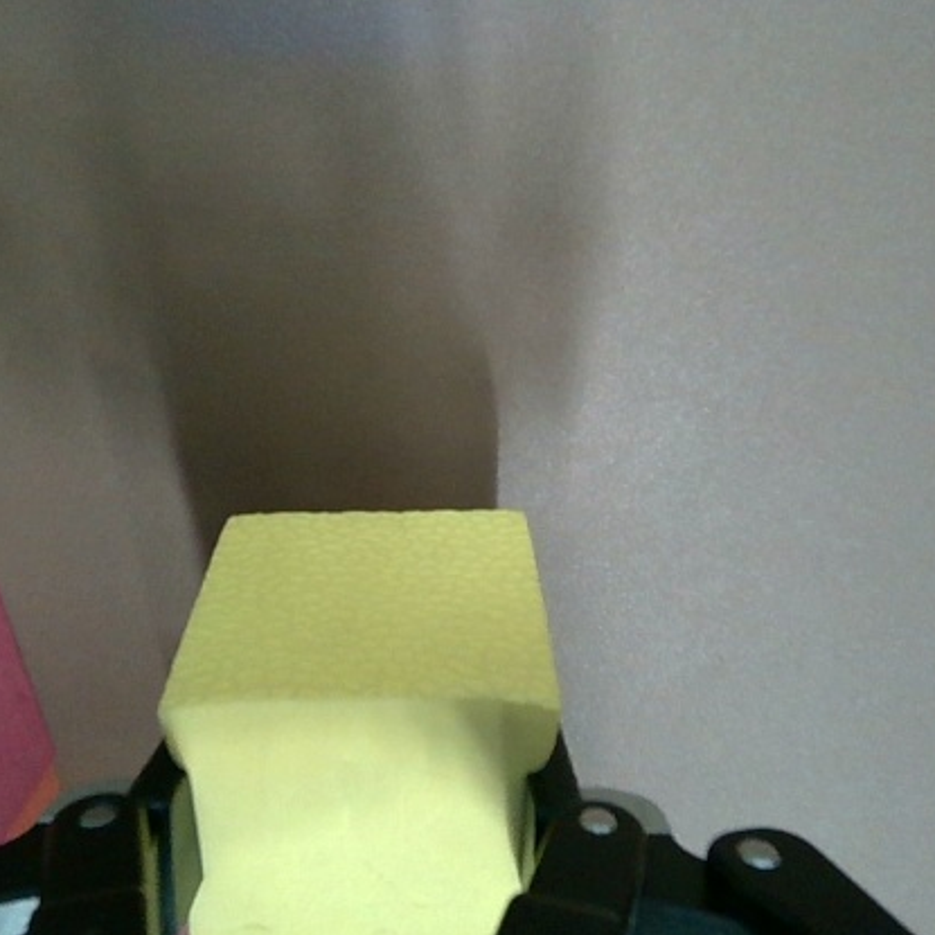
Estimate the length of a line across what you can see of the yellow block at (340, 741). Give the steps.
Actual span: about 5.6 cm
Edge pixels: (170, 741), (553, 741)
Span in pixels = 553 - 170 = 383 px
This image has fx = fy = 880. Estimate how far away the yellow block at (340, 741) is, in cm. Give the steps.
Distance from the camera = focal length * actual span / span in pixels = 880 * 5.6 / 383 = 12.9 cm
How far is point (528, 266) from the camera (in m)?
0.176
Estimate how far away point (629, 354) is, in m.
0.183
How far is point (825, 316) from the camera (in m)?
0.178
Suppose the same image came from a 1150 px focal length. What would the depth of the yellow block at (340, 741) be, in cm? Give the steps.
Distance from the camera = focal length * actual span / span in pixels = 1150 * 5.6 / 383 = 16.8 cm
